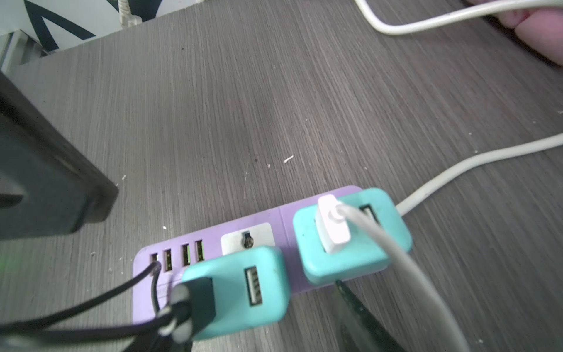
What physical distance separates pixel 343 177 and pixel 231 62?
167mm

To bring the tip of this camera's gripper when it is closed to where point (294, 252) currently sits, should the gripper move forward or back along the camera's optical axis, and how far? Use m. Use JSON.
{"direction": "forward", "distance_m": 0.021}

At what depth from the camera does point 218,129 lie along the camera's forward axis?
19.1 cm

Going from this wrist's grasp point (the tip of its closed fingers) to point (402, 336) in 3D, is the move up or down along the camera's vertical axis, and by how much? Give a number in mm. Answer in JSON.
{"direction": "down", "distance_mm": 41}

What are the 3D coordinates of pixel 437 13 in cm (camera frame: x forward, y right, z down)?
(19.6, 16.5, -15.3)

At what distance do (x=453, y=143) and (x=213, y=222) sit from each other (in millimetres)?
199

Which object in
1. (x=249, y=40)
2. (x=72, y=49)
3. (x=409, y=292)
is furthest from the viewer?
(x=72, y=49)

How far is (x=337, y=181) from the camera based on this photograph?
15.8 centimetres

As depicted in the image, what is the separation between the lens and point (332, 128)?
6.82 inches

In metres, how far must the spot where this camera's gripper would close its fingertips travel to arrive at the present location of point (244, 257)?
0.03

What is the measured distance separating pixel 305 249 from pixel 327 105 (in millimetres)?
141

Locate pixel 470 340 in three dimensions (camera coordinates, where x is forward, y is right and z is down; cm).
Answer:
(11.6, 11.7, 9.0)

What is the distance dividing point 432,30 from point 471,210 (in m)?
0.16

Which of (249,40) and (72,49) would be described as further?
(72,49)

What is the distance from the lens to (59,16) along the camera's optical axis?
0.29 m

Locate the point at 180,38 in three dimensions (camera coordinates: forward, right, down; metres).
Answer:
(0.244, -0.114, -0.160)

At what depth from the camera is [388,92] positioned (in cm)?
17.7

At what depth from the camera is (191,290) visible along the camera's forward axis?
6.7 centimetres

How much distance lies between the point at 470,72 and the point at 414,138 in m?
0.08

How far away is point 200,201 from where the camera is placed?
16.9 centimetres

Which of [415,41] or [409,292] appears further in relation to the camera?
[415,41]

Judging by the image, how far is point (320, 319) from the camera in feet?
0.42

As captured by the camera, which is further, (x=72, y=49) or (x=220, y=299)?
(x=72, y=49)

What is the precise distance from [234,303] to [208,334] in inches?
0.53

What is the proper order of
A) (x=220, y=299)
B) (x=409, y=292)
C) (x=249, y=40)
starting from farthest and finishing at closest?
(x=249, y=40), (x=409, y=292), (x=220, y=299)

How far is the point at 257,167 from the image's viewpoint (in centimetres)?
17.2

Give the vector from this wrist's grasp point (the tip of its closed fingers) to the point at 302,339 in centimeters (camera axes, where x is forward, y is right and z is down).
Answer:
(3.2, 1.9, 4.7)
